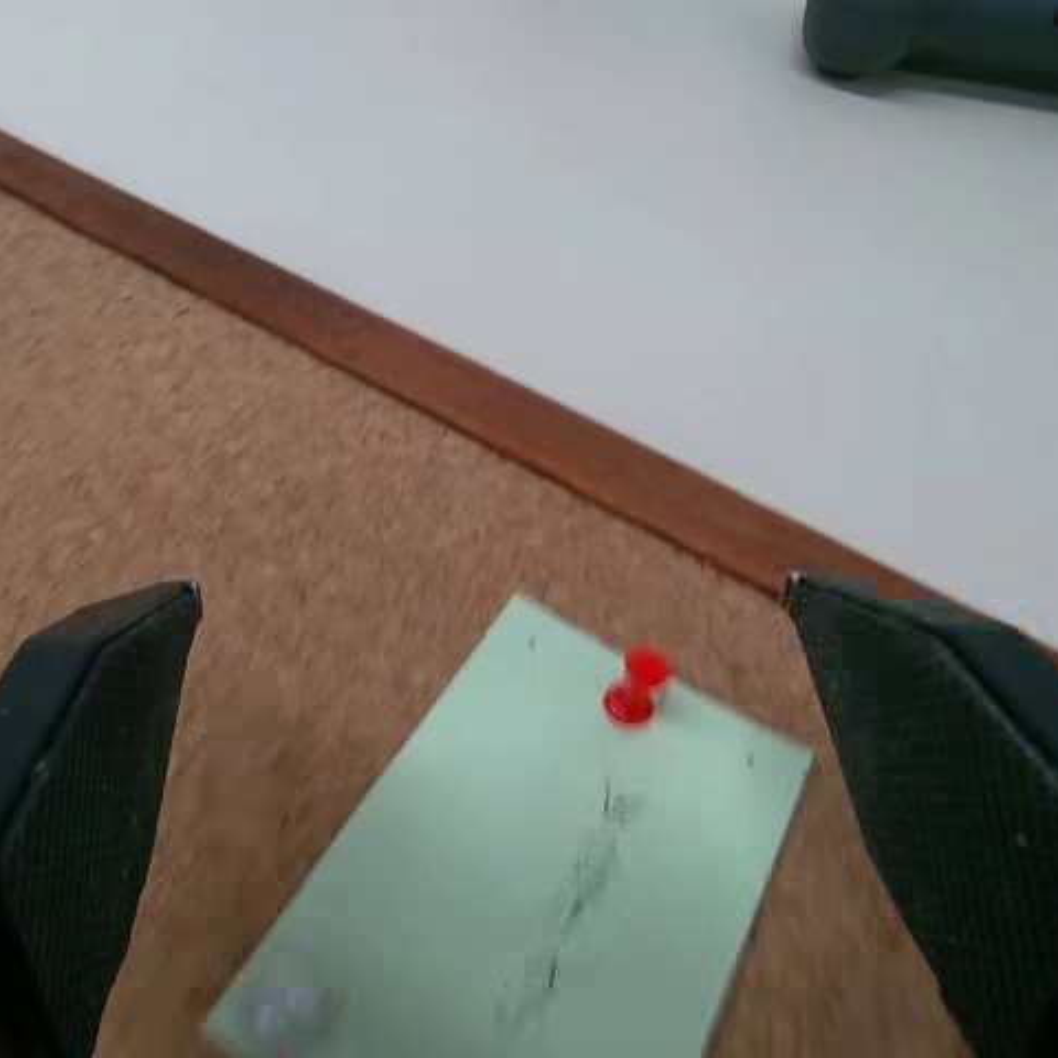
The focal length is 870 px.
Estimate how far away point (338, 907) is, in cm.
10.9
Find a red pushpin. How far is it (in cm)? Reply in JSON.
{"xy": [631, 699], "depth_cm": 12.7}
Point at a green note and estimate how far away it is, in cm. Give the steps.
Position in the image: (543, 882)
Endpoints: (355, 814), (719, 1007)
Size in the image = sqrt((719 - 355)**2 + (1007 - 814)**2) = 412 px
Physical size ~ 5.1 cm
Distance = focal length * physical size / size in the image = 870 * 5.1 / 412 = 10.8 cm
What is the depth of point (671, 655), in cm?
13.8
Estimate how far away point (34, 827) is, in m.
0.061
